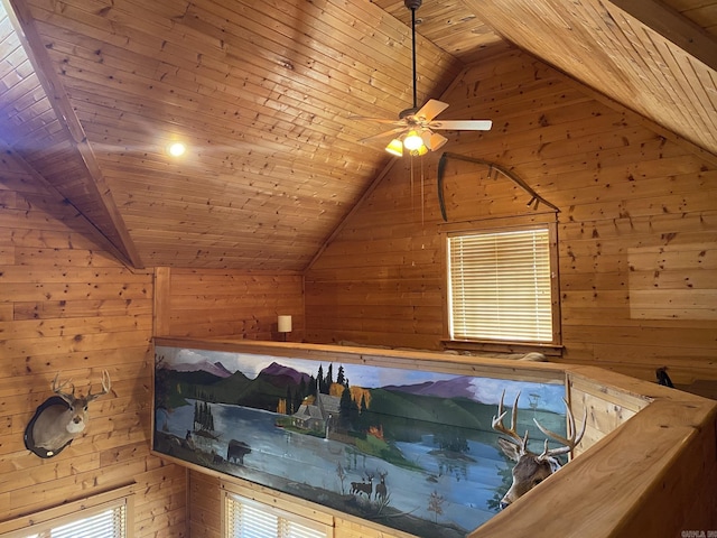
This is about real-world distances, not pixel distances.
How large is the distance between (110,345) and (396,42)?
425cm

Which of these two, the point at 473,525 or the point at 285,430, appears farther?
the point at 285,430

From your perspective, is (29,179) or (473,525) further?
(29,179)

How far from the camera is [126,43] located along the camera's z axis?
3211 millimetres

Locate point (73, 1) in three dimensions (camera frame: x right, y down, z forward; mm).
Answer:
(-1799, -1685, 2883)

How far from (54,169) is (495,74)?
4.57m

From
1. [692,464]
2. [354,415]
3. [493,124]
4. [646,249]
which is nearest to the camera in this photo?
[692,464]

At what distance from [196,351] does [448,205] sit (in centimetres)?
322

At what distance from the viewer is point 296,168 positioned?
5074 mm

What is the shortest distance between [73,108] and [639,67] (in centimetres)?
382

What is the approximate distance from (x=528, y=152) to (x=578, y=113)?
582 mm

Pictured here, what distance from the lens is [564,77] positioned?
4574 millimetres

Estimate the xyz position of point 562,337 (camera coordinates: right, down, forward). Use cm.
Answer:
(204, 69, 455)

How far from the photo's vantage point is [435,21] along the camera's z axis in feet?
13.6

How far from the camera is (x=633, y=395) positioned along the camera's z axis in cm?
180

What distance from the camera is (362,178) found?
19.3ft

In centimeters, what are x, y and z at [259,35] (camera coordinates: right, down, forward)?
(-79, -186, 365)

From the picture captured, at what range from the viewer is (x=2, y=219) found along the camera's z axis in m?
4.19

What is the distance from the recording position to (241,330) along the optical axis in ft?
19.7

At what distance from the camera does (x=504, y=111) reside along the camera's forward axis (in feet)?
16.3

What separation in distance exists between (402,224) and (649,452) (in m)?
4.95

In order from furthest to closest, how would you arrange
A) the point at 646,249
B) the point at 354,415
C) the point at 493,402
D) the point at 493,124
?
the point at 493,124, the point at 646,249, the point at 354,415, the point at 493,402

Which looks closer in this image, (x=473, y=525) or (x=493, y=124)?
(x=473, y=525)
